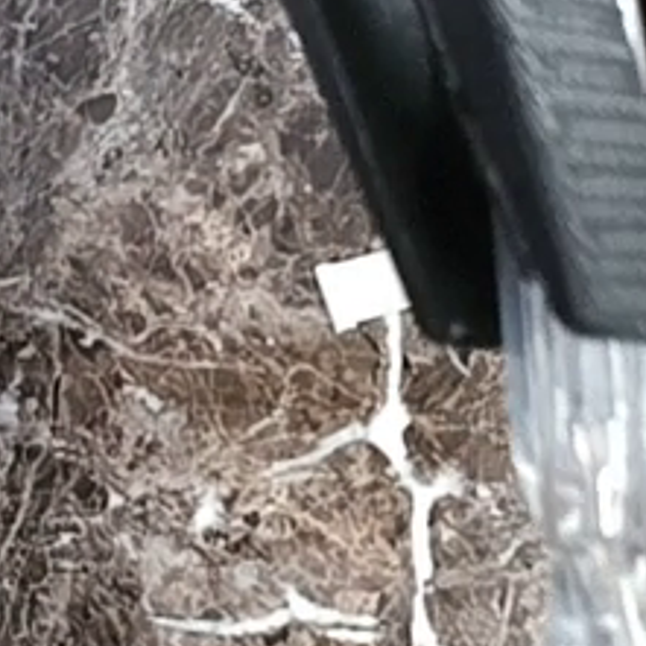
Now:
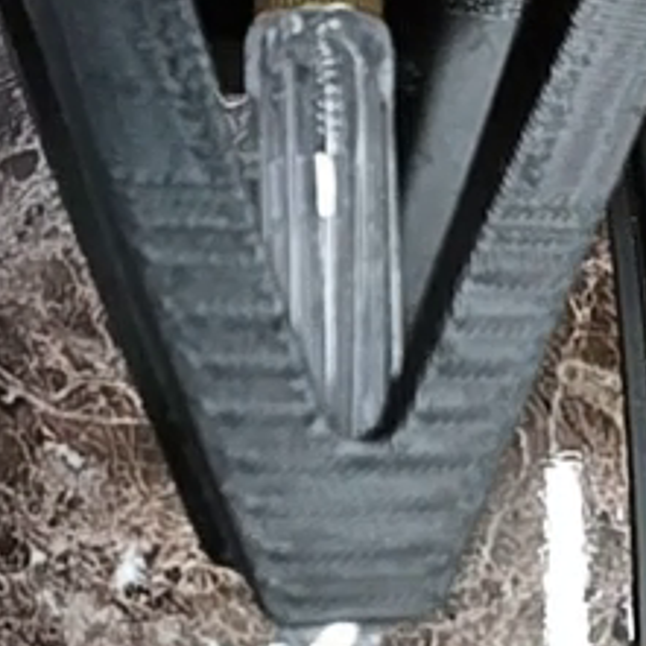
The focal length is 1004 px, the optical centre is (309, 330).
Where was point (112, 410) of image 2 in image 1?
[191, 354]
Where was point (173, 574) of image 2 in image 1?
[252, 518]
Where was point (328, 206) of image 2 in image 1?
moved
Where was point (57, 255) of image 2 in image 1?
[135, 199]
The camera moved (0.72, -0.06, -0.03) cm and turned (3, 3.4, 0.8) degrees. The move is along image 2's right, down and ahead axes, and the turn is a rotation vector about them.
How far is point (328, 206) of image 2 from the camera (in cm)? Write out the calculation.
In image 1: it moved, so can't triangulate
Estimated depth: about 7.9 cm
